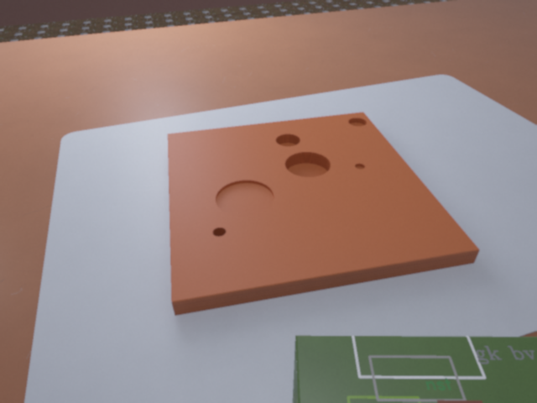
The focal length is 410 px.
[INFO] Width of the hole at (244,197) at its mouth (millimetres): 45 mm
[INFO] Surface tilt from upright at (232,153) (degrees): 90 deg
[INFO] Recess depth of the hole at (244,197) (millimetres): 3 mm
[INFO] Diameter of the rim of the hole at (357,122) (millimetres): 18 mm
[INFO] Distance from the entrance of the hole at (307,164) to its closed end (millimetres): 12 mm
